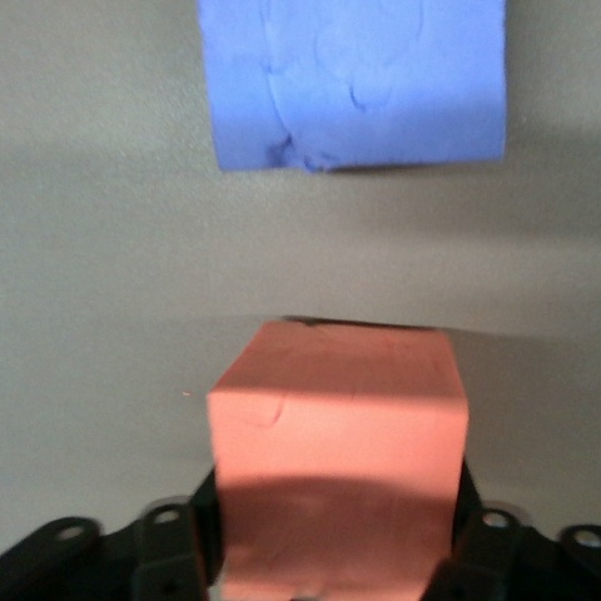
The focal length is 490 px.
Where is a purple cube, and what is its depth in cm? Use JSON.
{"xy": [352, 83], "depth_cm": 9.7}
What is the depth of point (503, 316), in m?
0.17
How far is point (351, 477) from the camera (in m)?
0.12
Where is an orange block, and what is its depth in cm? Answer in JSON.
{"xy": [336, 426], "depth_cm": 11.8}
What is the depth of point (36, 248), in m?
0.18
